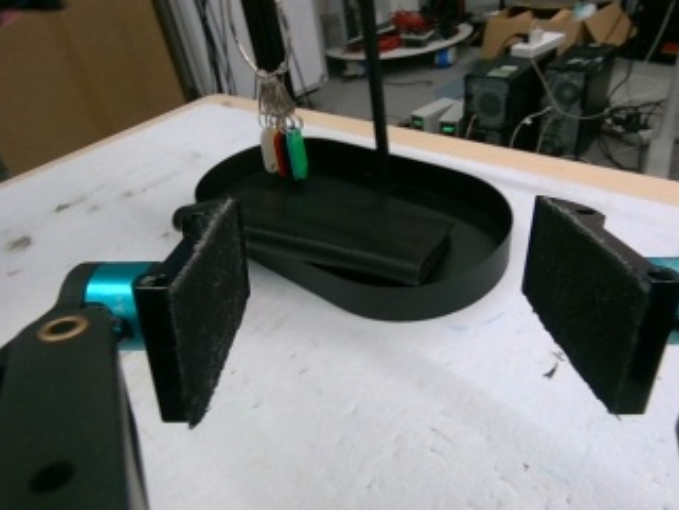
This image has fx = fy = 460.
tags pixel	[285, 151]
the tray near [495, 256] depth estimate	28.9 cm
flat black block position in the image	[346, 228]
